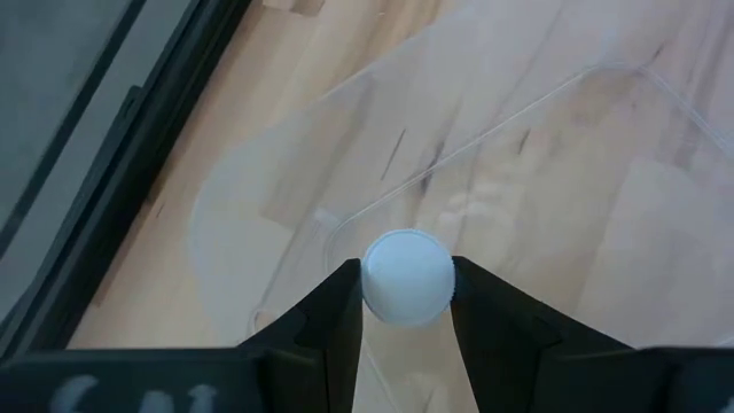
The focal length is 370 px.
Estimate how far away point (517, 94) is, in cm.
17.7
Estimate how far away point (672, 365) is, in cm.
3.4
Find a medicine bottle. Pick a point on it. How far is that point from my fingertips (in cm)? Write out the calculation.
Where the fingertips would meet: pixel (405, 275), depth ≈ 11.0 cm
Medicine bottle: pixel (407, 275), depth ≈ 10.0 cm
Ahead = object depth - fingertip depth = 10.0 - 11.0 = -1.0 cm
Right of the fingertips ≈ 0.0 cm
Down from the fingertips ≈ -0.1 cm
Distance = √(ahead² + right² + down²) = √((-1.0)² + 0.0² + (-0.1)²) = 1.0 cm
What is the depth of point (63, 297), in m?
0.196
